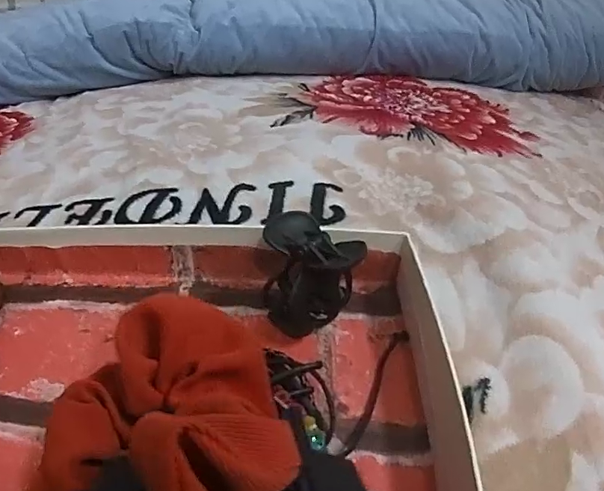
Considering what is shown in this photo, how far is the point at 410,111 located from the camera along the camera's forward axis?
0.492m

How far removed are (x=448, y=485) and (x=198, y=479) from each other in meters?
0.102

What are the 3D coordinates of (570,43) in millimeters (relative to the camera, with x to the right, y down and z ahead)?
(424, -316, 573)

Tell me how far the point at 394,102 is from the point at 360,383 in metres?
0.401

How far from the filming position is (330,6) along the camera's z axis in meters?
0.584

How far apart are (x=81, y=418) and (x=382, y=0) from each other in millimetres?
655

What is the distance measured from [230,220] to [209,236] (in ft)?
0.207

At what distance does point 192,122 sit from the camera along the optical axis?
17.72 inches

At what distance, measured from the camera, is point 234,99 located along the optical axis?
51.6 cm

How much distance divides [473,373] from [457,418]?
0.059m

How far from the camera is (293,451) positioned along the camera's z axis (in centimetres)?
9.4

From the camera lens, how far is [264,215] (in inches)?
12.12

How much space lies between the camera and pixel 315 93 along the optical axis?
545 mm

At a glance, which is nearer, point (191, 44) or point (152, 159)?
point (152, 159)

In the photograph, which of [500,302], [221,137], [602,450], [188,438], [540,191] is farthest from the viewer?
[221,137]

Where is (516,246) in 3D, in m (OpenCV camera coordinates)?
(0.138, -0.003, 0.273)

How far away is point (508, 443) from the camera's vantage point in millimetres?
170

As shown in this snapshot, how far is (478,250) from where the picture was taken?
0.893 ft

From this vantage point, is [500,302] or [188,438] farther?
[500,302]

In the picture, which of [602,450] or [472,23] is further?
[472,23]

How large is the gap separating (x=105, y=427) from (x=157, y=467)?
0.117 ft

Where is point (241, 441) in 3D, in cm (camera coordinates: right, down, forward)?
(-1.2, 4.2, 9.2)

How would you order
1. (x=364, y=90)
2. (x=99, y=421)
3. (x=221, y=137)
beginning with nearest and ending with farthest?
(x=99, y=421)
(x=221, y=137)
(x=364, y=90)
